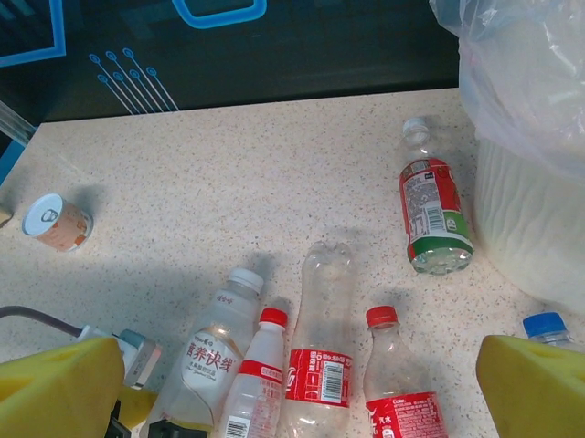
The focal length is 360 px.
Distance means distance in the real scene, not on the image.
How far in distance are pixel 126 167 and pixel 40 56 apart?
0.24 metres

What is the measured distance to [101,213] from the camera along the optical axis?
599 mm

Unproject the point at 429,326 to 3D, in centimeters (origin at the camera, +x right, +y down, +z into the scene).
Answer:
(14.2, 10.9, 37.3)

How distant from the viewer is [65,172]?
68.2 cm

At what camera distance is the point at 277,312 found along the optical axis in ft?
1.32

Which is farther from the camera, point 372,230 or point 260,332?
point 372,230

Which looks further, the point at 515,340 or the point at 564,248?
the point at 564,248

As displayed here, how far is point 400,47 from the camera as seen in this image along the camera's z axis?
1.590 feet

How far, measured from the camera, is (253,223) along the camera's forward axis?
500 mm

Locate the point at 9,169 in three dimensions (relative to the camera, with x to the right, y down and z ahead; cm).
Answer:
(-63.0, -11.9, 78.4)

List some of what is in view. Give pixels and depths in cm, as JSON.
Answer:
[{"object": "red-capped bottle", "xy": [393, 365], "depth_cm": 32.3}, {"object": "tin can", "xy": [57, 222], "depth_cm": 52.9}, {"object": "bin", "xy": [521, 210], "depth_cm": 25.3}, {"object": "blue-capped bottle", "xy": [547, 326], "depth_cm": 30.8}, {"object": "capless red-labelled bottle", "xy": [322, 348], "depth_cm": 33.8}, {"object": "green-labelled bottle", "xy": [430, 214], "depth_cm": 36.1}]

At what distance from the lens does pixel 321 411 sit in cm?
31.2

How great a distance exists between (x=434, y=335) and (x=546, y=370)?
32.4cm

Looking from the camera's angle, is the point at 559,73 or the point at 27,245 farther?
the point at 27,245

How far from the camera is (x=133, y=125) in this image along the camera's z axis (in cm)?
69.0

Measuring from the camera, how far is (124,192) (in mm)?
607

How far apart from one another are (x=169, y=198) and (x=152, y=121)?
20.2cm

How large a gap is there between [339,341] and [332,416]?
2.55 inches
